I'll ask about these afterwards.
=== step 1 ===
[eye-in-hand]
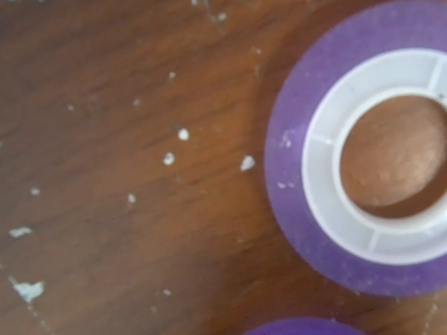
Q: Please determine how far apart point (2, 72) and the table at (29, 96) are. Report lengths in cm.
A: I get 0.6 cm.
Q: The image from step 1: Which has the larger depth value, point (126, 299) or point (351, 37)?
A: The more distant is point (126, 299).
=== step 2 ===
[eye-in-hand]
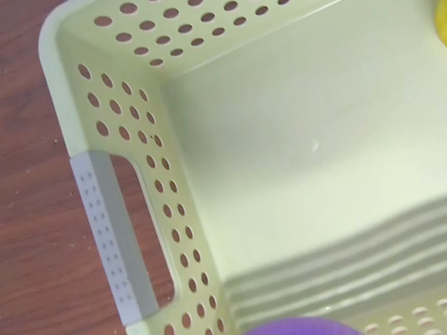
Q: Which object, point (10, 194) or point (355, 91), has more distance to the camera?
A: I think point (10, 194).
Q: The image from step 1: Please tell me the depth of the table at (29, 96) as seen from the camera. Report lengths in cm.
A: It's 8.3 cm away.
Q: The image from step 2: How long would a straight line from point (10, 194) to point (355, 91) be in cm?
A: Roughly 27.6 cm.
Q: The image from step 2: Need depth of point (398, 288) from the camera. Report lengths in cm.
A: Looks like 20.0 cm.
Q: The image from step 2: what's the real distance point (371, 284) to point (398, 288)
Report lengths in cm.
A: Straight line: 1.7 cm.
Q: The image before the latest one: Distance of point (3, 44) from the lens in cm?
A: I'd estimate 8.1 cm.
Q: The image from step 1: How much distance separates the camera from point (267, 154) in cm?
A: It's roughly 7.0 cm from the lens.
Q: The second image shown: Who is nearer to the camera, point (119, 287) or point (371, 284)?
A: Point (119, 287) is in front.
